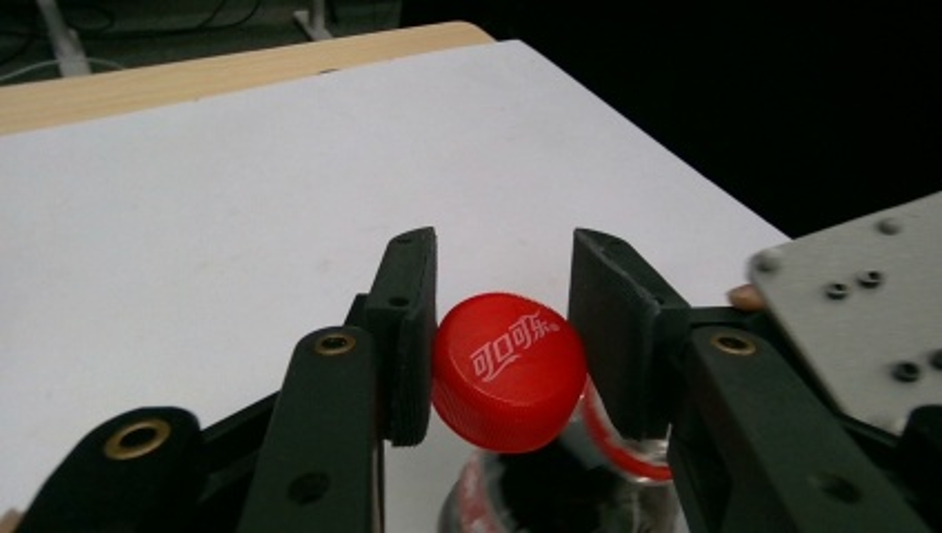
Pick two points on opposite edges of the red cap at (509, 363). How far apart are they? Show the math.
Real span ≈ 3.2 cm
Endpoints: (505, 452), (513, 294)
Apparent span = √((513 − 505)² + (452 − 294)²) = 158 px
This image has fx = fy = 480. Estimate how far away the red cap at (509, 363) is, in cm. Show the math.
Distance from the camera = focal length × real span / apparent span = 480 × 3.2 / 158 = 9.7 cm
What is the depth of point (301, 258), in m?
0.333
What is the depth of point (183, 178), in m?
0.354
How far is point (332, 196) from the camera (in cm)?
37.4
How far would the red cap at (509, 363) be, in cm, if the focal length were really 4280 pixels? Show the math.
Distance from the camera = focal length × real span / apparent span = 4280 × 3.2 / 158 = 86.7 cm
